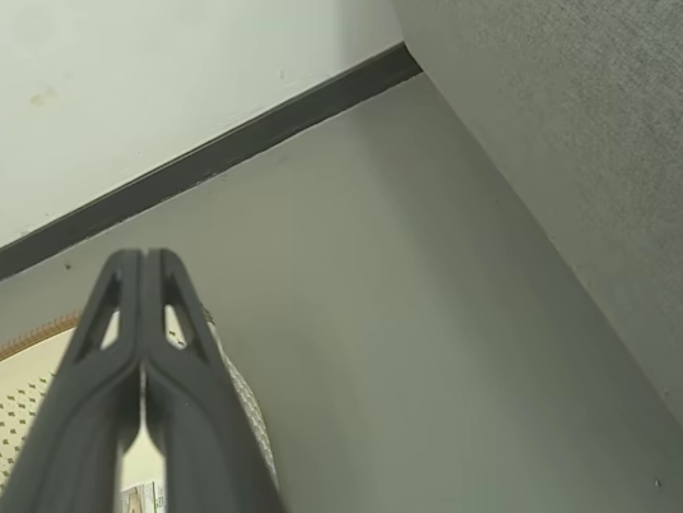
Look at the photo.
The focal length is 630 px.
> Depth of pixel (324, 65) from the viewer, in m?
Approximately 0.699 metres.
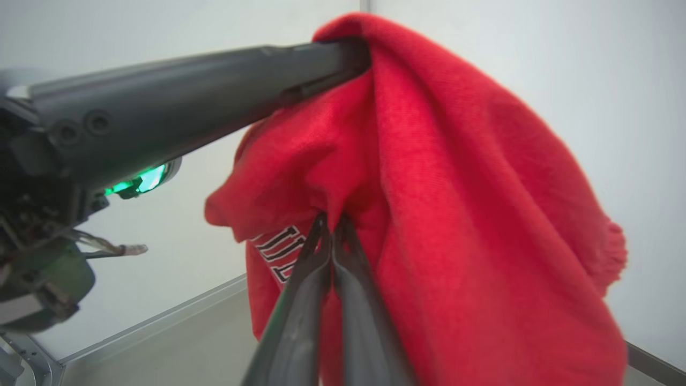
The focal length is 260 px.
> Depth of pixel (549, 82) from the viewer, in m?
Approximately 0.473 metres.
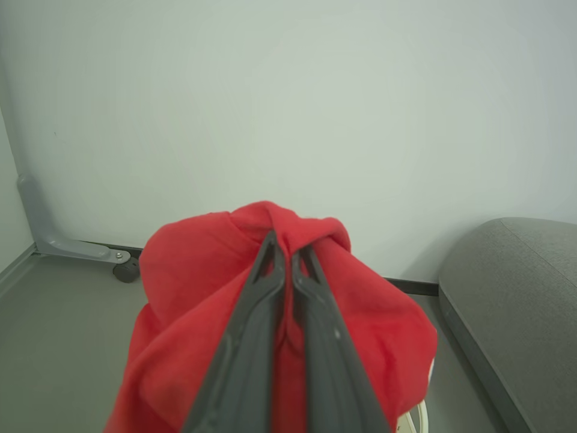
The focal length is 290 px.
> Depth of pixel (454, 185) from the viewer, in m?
Approximately 0.684 metres.
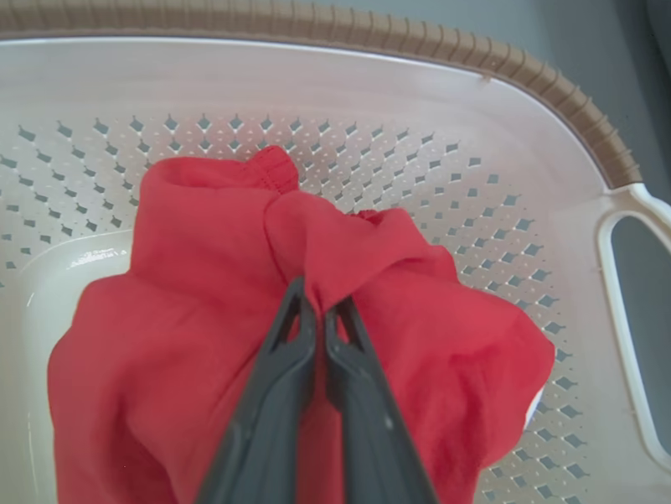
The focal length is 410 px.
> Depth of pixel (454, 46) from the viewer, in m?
Approximately 0.159 metres.
